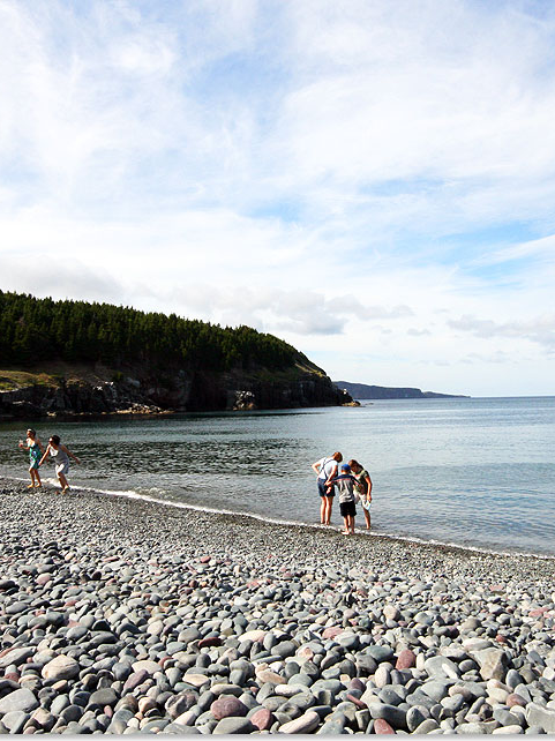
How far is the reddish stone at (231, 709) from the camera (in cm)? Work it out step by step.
Opposite edges: (210, 710), (246, 705)
Real size: about 36.0 cm
Size in the image = sqrt((246 - 210)^2 + (710 - 705)^2) = 36 px
Focal length: about 580 px
Depth = focal length * real size / size in the image = 580 * 36.0 / 36 = 580.0 cm
